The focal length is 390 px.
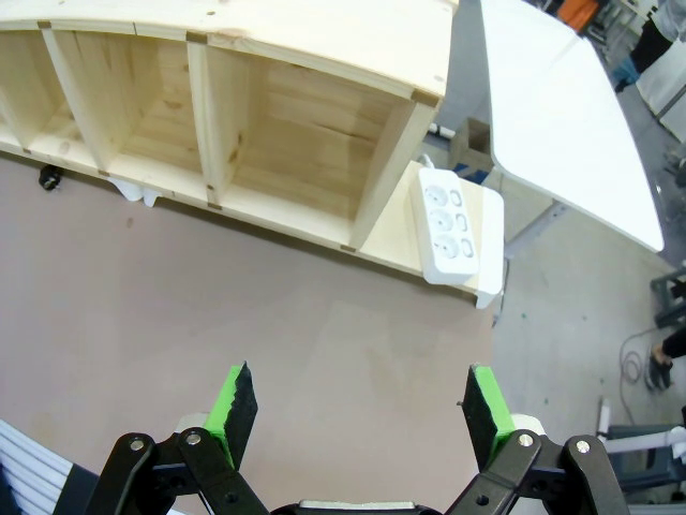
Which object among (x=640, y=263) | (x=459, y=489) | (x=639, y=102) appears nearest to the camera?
(x=459, y=489)

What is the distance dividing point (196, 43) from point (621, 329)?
7.852ft

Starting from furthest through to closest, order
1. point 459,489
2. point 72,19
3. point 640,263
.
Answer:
point 640,263 > point 459,489 > point 72,19

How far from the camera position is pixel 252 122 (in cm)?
51.0

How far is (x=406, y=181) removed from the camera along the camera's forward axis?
1.985 ft

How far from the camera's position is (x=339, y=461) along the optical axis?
46.3 centimetres

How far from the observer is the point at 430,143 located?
2.027m

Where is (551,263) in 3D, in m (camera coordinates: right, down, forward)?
(1.110, -0.014, 1.875)

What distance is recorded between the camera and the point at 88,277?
1.583 feet

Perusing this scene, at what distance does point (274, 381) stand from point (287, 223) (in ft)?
0.685

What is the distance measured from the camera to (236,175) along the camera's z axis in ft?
1.705

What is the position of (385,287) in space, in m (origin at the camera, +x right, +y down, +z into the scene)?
(0.062, 0.031, 0.578)

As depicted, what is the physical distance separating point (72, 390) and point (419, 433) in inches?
19.13

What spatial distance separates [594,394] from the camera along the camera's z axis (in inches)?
63.35

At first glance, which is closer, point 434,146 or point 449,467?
point 449,467

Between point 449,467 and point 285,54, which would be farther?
point 449,467

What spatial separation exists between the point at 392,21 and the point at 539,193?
2.080 meters

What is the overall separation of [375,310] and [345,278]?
64 mm

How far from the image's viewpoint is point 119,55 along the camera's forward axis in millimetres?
401

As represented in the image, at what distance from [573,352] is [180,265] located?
73.24 inches

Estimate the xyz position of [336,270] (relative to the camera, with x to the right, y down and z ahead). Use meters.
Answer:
(-0.012, 0.007, 0.572)

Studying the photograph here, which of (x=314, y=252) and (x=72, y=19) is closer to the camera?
(x=72, y=19)

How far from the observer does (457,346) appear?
0.564 meters
